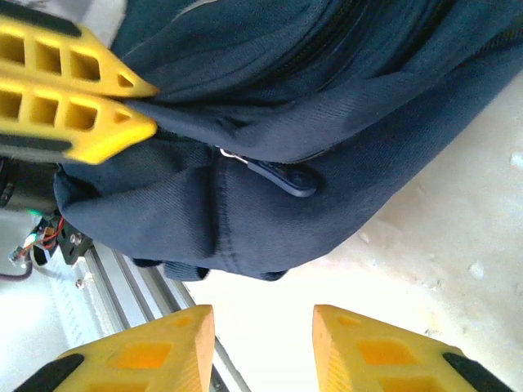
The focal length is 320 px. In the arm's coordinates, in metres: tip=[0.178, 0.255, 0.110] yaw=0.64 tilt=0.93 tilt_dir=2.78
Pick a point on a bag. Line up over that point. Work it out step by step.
Bag: pixel (327, 106)
Spot straight below the gripper: (373, 308)
Error right in the picture ≈ 0.020 m (measured parallel to the ground, though from here the point appears left of the landing spot)
Error up in the picture ≈ 0.070 m
Picture right, in the arm's axes = (cos(yaw), sin(yaw)) = (cos(0.64), sin(0.64)) = (0.802, 0.597)
Picture up, in the arm's axes = (-sin(yaw), cos(yaw)) = (-0.597, 0.802)
Move = error right × picture right + error up × picture up = 0.020 × (0.802, 0.597) + 0.070 × (-0.597, 0.802) = (-0.026, 0.068) m
New position = tip + move = (0.178, 0.255) + (-0.026, 0.068) = (0.152, 0.323) m
Length of the move = √((-0.026)² + 0.068²) = 0.073 m
Already lined up (within 0.02 m)? 0.073 ≥ 0.02, so no
